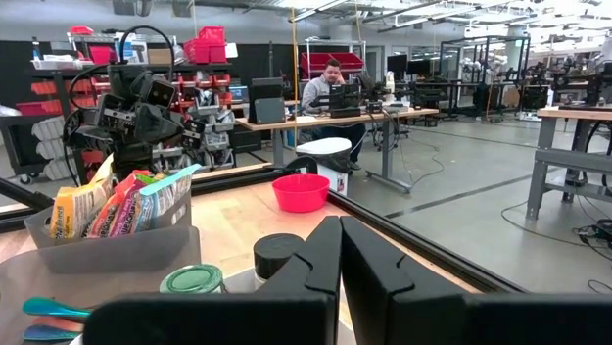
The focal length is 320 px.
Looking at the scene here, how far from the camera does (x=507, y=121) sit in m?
5.971

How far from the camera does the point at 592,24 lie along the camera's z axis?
16.563ft

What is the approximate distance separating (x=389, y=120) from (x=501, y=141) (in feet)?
9.813

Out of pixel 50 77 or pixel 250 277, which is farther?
pixel 50 77

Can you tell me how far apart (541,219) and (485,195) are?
21.72 inches

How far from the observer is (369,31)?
5.448 metres

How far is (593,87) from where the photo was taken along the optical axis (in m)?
2.178

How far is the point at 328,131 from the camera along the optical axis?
304.6 centimetres

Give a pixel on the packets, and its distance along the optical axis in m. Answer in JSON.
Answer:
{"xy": [119, 201], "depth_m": 0.408}

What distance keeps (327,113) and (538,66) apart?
15.245 feet

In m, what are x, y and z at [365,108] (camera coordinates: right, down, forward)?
(0.551, -0.591, 2.924)

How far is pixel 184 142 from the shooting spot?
60.5 cm

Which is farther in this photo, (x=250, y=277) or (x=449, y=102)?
(x=449, y=102)

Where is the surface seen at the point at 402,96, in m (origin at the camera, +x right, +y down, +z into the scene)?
(1.032, -0.808, 3.368)

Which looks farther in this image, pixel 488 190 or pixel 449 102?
pixel 449 102

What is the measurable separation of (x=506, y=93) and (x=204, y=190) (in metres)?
6.447

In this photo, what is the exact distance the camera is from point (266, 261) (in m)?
0.250

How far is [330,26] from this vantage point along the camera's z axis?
5393 millimetres
